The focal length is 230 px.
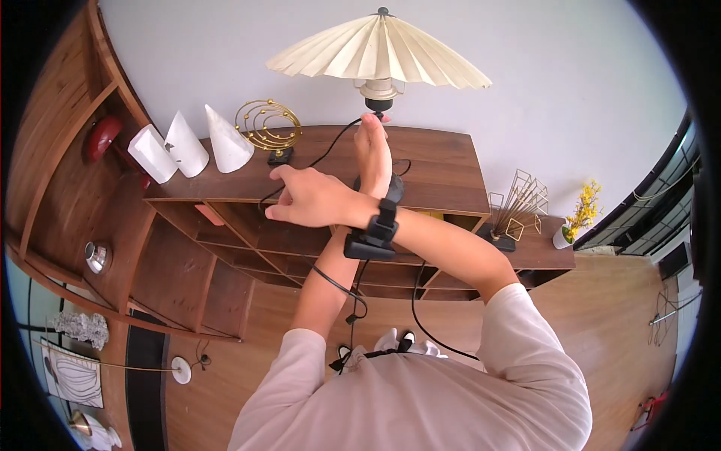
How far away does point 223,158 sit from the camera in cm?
57.1

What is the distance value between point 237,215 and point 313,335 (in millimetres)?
720

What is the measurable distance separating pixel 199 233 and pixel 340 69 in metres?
1.302

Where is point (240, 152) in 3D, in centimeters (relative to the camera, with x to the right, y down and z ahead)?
(-34.2, -22.1, 59.2)

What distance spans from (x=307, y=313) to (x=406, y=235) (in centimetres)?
20.4

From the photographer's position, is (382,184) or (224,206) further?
(224,206)

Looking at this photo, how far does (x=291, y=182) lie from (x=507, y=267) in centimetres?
33.2

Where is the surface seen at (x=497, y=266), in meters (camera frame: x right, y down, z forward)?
(0.198, 0.054, 0.278)

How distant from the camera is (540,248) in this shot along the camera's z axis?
0.839m

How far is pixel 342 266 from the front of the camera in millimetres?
384

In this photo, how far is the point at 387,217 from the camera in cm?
27.6

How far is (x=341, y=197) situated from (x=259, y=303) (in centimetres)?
166.2

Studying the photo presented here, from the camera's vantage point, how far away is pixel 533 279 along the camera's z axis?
1.214m

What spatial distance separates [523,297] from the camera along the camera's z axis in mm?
234

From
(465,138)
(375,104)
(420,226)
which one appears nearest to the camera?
(420,226)

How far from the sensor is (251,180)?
0.591m

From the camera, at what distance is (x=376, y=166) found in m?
0.348

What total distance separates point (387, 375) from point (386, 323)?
149.3 cm

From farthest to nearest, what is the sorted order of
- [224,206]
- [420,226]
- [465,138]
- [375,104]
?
[224,206] → [465,138] → [375,104] → [420,226]

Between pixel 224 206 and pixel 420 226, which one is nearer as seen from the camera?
pixel 420 226

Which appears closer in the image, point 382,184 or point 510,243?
point 382,184

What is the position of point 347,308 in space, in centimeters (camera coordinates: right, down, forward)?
(-6.9, 61.6, 170.4)

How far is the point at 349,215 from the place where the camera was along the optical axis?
280 mm
